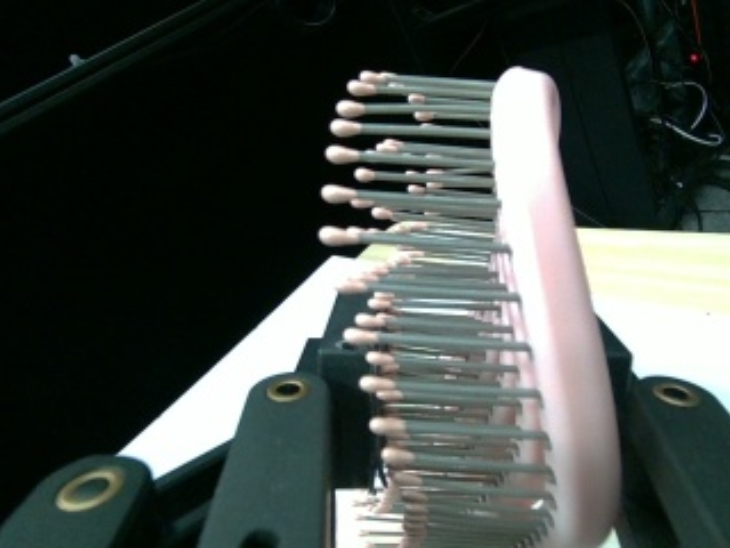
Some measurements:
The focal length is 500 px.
(1) Judging by depth only, is the pink hairbrush at (541,343) nearer to the viewer than point (226,268)? (yes/no)
Solution: yes
(2) Judging by depth only, is point (306,206) nearer to the viewer than point (5,138)? (yes/no)
Solution: no
(3) Judging by depth only, is point (281,366) nearer to the viewer than point (566,320)? (yes/no)
Solution: no
(4) Judging by depth only, is point (678,113) nearer to the viewer than point (67,412)? (yes/no)
Solution: no
(5) I'm wondering how far the pink hairbrush at (541,343) is from point (67,412). Reply in plain English.
Solution: About 105.9 centimetres, straight-line.
